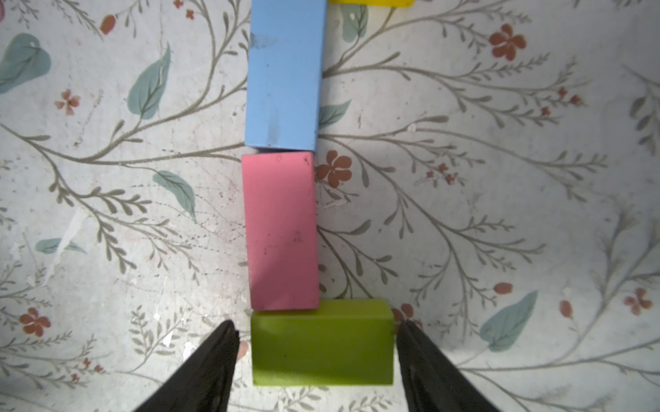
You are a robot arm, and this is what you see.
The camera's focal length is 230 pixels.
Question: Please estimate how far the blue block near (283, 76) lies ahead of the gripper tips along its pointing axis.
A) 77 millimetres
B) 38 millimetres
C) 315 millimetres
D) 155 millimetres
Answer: B

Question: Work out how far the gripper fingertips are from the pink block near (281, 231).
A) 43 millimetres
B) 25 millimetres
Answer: A

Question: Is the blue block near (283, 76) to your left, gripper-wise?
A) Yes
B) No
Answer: A

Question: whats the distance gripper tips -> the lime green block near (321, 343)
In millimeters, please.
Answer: 5 millimetres

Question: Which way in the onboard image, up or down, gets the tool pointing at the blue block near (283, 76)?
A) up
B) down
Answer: A

